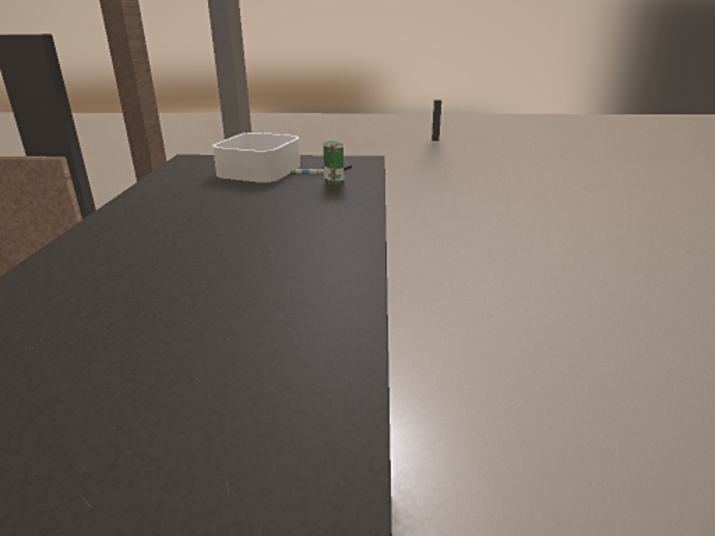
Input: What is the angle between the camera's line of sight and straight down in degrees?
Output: 63°
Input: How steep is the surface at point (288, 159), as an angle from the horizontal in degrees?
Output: 90°
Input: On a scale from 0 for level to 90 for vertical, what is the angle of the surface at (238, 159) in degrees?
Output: 90°
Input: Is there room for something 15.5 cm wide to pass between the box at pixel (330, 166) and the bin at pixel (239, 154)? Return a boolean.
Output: false
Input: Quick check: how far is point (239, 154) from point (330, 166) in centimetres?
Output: 20.6 cm
